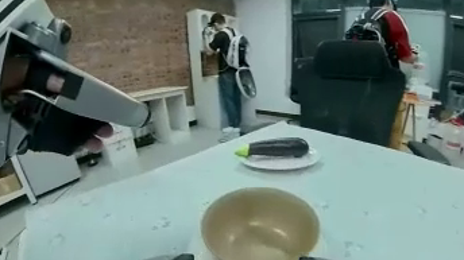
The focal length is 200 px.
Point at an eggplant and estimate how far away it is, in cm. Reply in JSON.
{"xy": [285, 147], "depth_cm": 43.3}
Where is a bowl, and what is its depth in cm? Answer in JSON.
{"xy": [258, 231], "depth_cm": 23.6}
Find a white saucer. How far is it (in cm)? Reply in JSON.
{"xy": [254, 162], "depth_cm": 42.1}
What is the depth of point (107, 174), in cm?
195.4
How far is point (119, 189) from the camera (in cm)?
33.7
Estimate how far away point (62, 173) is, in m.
1.677
